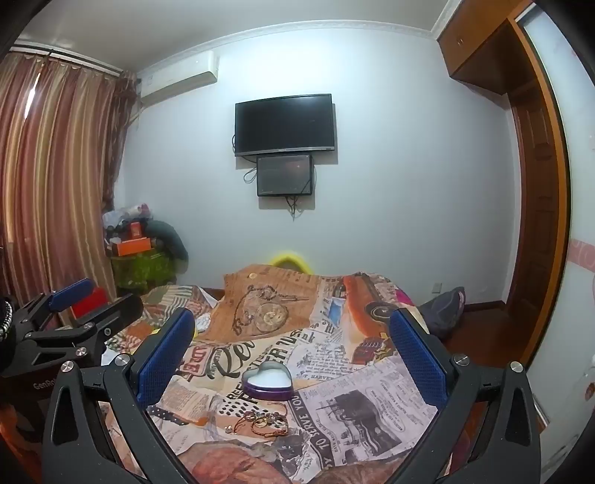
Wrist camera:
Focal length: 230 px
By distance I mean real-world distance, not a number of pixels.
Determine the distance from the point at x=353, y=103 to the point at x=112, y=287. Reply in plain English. The distance is about 8.1 feet.
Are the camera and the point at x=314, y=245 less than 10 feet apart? yes
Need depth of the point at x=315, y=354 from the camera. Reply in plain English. It's about 1.7 feet away.
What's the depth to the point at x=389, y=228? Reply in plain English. I'd say 5.1 feet.
